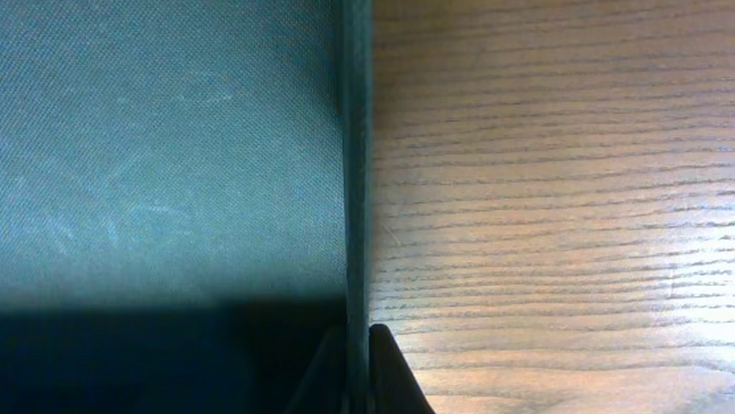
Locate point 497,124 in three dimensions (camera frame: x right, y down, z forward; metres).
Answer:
(0.040, -0.026, 0.135)

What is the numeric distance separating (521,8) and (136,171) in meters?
0.12

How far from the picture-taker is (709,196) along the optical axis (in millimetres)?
151

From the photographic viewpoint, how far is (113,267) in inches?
5.62

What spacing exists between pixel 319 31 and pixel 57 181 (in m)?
0.10

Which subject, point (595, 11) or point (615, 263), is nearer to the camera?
point (595, 11)

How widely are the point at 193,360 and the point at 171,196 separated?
65mm

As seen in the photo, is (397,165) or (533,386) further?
(533,386)

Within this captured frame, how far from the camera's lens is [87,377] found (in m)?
0.16

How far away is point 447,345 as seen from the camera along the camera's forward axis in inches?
6.57

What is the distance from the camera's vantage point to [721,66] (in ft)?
0.44

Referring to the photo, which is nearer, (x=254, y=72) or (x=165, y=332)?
(x=254, y=72)

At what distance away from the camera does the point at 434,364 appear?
0.17 meters

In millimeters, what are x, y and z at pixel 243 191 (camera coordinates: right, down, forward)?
(-39, -5, 135)

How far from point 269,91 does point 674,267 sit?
15.7 cm

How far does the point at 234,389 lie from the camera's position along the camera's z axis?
162 millimetres

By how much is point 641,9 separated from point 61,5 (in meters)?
0.16

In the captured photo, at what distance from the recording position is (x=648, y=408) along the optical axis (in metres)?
0.19

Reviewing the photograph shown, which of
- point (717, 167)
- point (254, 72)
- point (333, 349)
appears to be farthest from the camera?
point (717, 167)

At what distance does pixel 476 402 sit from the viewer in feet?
0.59

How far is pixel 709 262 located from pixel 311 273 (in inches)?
5.76

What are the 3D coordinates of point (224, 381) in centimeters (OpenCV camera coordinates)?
(-5.4, 6.6, 16.1)

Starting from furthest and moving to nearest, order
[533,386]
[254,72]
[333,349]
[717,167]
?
[533,386] → [717,167] → [254,72] → [333,349]
